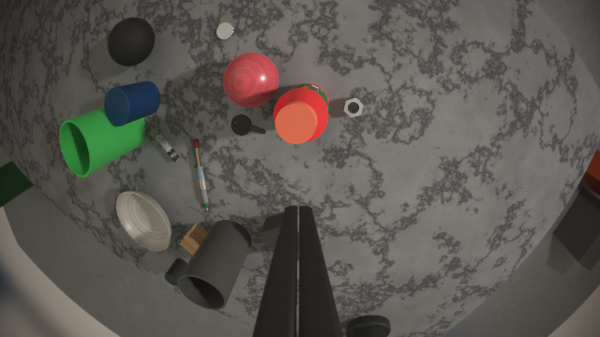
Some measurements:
> I'm trying to figure out if the nut @ (357, 111) or the bottle @ (300, 115) is closer to the camera. Which?
The bottle.
> which is nearer, the coin @ (225, 31) or the battery @ (168, 148)
The coin.
> the depth at the pen @ (201, 171)?
Approximately 31cm.
> Does the ball @ (250, 80) lie beyond 10cm of the camera?
Yes.
